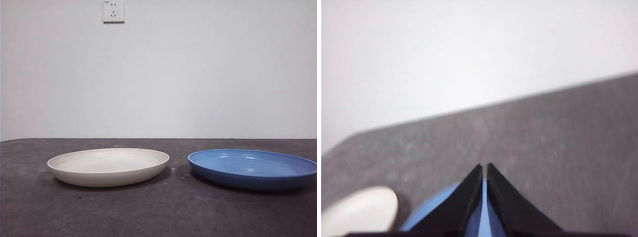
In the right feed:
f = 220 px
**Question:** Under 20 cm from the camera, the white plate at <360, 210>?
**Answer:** nope

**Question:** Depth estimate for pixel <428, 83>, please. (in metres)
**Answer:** 0.796 m

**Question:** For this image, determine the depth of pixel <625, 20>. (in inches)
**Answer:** 23.6 in

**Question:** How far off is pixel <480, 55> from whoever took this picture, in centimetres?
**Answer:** 71.4 cm

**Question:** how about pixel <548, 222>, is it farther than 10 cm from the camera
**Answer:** nope

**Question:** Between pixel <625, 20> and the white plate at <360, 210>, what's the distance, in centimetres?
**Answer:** 79.0 cm

